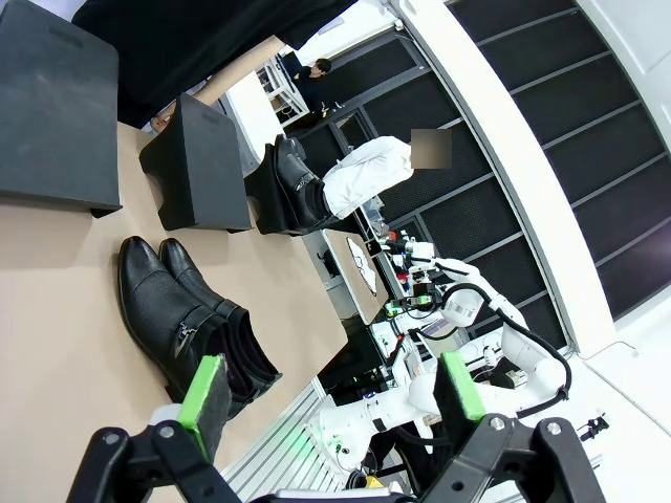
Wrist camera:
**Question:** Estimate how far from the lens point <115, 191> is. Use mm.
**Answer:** The camera is 416 mm from point <115, 191>.

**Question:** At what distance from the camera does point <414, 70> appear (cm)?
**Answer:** Roughly 401.1 cm.

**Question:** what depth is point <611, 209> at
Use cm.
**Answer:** Estimated at 338.7 cm.

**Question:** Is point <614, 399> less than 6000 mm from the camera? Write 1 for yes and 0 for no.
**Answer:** 1

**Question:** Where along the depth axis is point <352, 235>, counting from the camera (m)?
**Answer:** About 2.817 m from the camera.

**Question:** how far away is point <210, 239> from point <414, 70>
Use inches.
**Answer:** They're about 161.3 in apart.

